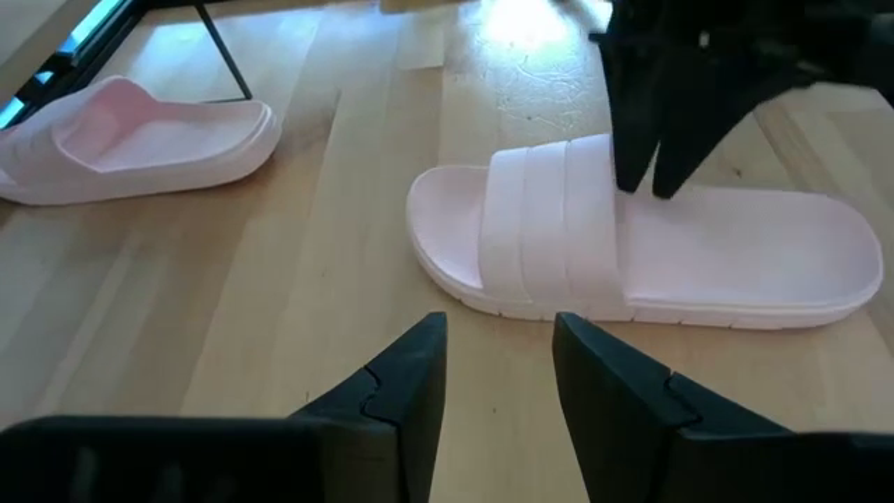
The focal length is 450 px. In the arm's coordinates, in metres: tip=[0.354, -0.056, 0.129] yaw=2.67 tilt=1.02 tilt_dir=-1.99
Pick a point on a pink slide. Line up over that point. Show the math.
Pink slide: pixel (113, 144)
Spot straight below the gripper: (500, 475)
Gap right in the picture ≈ -0.314 m
Gap up in the picture ≈ 0.262 m
Picture right, in the arm's axes = (cos(yaw), sin(yaw)) = (cos(2.67), sin(2.67)) = (-0.891, 0.454)
Picture up, in the arm's axes = (-sin(yaw), cos(yaw)) = (-0.454, -0.891)
Move = gap right · picture right + gap up · picture up = -0.314 · (-0.891, 0.454) + 0.262 · (-0.454, -0.891) = (0.161, -0.376) m
Target = tip + move = (0.354, -0.056) + (0.161, -0.376) = (0.515, -0.432) m
Length of the move = √(0.161² + (-0.376)²) = 0.409 m
Lined up before the move (within 0.02 m)? 0.409 ≥ 0.02, so no
